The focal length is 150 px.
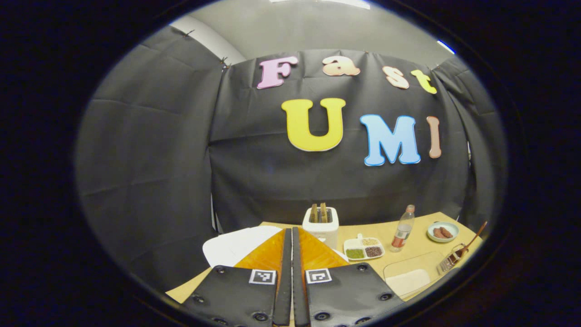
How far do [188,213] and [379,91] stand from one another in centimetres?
143.6

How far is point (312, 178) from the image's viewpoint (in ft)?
2.490

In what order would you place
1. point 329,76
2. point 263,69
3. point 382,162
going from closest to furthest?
point 382,162
point 329,76
point 263,69

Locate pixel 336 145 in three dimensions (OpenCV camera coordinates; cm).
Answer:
(23.7, -12.2, 72.2)

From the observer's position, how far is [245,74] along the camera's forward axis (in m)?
0.912

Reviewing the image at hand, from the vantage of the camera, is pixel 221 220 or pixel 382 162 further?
pixel 221 220

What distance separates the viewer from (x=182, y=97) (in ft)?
2.002

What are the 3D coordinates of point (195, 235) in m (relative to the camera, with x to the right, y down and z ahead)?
(-0.604, 0.496, 0.669)

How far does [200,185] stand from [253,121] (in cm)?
57.5

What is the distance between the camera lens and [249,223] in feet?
2.837

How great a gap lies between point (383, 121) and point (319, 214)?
660 millimetres

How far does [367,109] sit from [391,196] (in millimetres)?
572

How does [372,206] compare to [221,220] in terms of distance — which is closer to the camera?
[372,206]

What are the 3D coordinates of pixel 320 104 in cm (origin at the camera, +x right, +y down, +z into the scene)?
(16.8, -39.5, 74.1)

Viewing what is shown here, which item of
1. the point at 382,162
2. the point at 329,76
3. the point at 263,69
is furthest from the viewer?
the point at 263,69

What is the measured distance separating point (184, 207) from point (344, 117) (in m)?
1.084

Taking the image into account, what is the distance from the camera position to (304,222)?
0.515 meters

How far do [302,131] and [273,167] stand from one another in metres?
0.277

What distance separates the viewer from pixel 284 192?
2.610ft

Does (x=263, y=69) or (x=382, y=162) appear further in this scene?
(x=263, y=69)

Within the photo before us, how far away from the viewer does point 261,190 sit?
0.823 metres

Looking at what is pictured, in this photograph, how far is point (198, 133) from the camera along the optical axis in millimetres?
788

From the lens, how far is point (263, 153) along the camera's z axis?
0.813 metres
